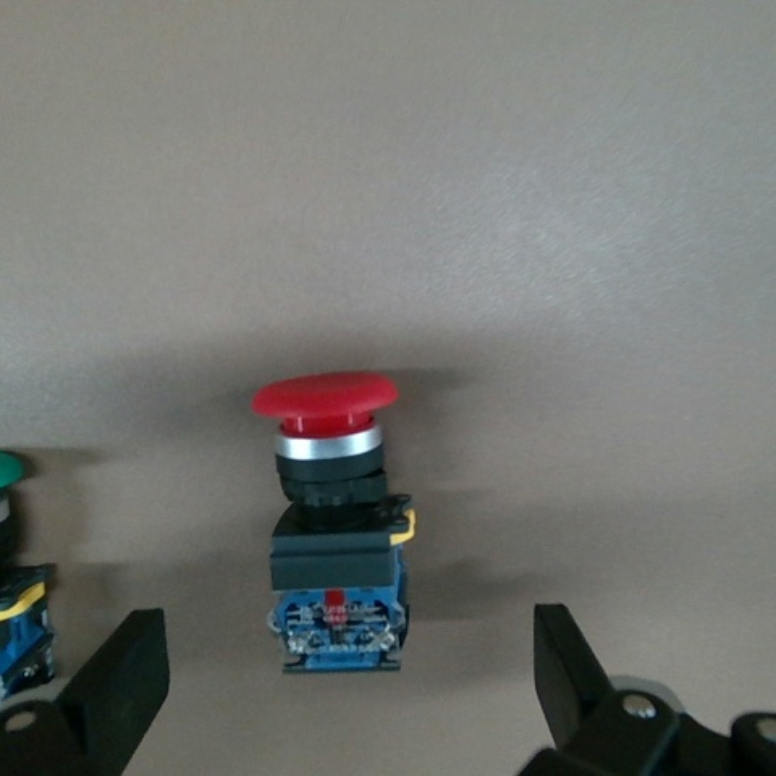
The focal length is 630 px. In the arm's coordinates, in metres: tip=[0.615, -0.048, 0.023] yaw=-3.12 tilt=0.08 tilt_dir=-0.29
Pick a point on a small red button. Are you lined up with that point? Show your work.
Small red button: at (327, 521)
Going straight down, the gripper lands at: (354, 604)
Error right in the image ≈ -0.008 m
Error up in the image ≈ 0.022 m
Image right, in the arm's axes = (cos(yaw), sin(yaw)) = (cos(-3.12), sin(-3.12)) = (-1.000, -0.022)
Image up, in the arm's axes = (-sin(yaw), cos(yaw)) = (0.022, -1.000)
Move = error right × image right + error up × image up = -0.008 × (-1.000, -0.022) + 0.022 × (0.022, -1.000) = (0.008, -0.022) m
New position = tip + move = (0.615, -0.048) + (0.008, -0.022) = (0.623, -0.070) m
Distance to move = √(0.008² + (-0.022)²) = 0.023 m
Lined up (within 0.02 m)? 0.023 ≥ 0.02, so no
